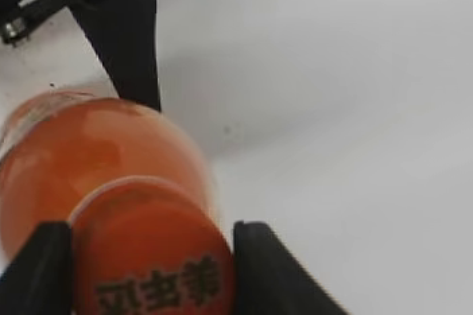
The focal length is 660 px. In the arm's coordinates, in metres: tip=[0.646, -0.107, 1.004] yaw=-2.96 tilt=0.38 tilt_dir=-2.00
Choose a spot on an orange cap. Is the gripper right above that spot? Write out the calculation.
Orange cap: pixel (151, 291)
Spot straight below the gripper: (154, 277)
Error right in the image ≈ -0.002 m
Error up in the image ≈ 0.000 m
Image right, in the arm's axes = (cos(yaw), sin(yaw)) = (cos(-2.96), sin(-2.96)) = (-0.984, -0.181)
Image up, in the arm's axes = (-sin(yaw), cos(yaw)) = (0.181, -0.984)
Move = error right * image right + error up * image up = -0.002 * (-0.984, -0.181) + 0.000 * (0.181, -0.984) = (0.002, 0.000) m
Goal = tip + move = (0.646, -0.107) + (0.002, 0.000) = (0.648, -0.107) m
Distance to move = sqrt(0.002^2 + 0.000^2) = 0.002 m
Lined up (within 0.02 m)? 0.002 < 0.02, so yes
